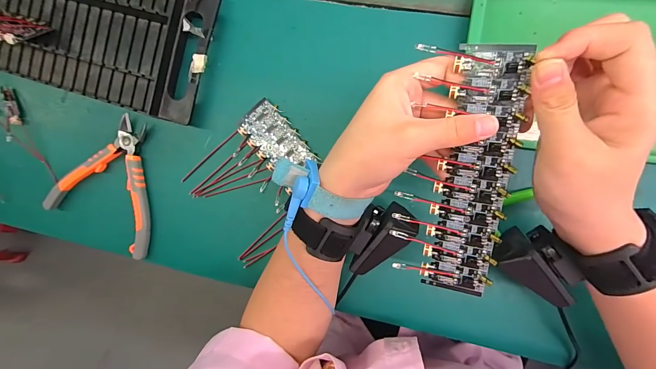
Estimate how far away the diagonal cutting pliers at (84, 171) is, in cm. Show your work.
Opposite edges: (128, 114), (128, 250)
Actual size parallel to the image plane ≈ 15.3 cm
Apparent size = 250 − 114 = 136 px
Focal length ≈ 320 px
Depth = focal length × actual size ÷ apparent size = 320 × 15.3 ÷ 136 = 36.0 cm
